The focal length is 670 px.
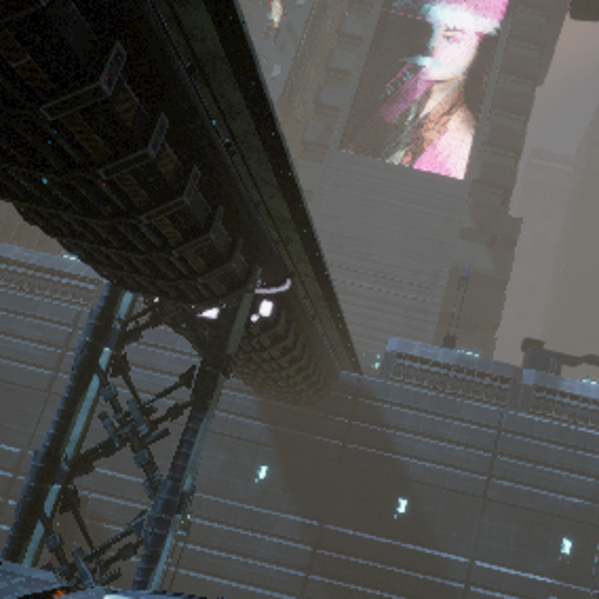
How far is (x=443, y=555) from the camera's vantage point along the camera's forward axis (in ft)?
82.4

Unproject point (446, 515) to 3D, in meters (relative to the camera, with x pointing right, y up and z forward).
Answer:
(5.83, -8.54, 25.71)

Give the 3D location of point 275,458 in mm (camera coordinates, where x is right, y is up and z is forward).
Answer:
(-762, -6392, 27499)

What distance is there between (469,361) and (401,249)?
1411 centimetres

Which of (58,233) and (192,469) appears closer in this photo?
(58,233)

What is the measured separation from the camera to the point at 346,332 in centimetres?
2175

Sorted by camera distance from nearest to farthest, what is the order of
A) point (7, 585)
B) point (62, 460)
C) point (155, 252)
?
point (155, 252), point (7, 585), point (62, 460)

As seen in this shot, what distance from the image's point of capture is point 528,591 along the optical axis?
24.2m

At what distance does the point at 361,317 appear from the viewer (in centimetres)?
3996

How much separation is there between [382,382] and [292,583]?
329 inches

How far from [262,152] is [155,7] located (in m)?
3.41

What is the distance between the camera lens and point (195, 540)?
88.2 ft

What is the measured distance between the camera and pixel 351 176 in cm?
4276

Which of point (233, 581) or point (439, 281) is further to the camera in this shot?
point (439, 281)

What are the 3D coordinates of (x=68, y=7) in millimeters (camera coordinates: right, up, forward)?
(-2074, 2739, 7053)

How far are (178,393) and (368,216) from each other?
18244 mm

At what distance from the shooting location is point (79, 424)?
51.3ft

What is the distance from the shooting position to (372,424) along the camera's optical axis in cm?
2724

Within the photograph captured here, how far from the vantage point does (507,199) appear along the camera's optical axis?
1745 inches

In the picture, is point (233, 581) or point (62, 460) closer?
point (62, 460)

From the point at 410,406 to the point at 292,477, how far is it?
545 cm

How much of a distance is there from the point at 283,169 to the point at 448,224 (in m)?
30.8

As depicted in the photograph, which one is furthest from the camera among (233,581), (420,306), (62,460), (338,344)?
(420,306)
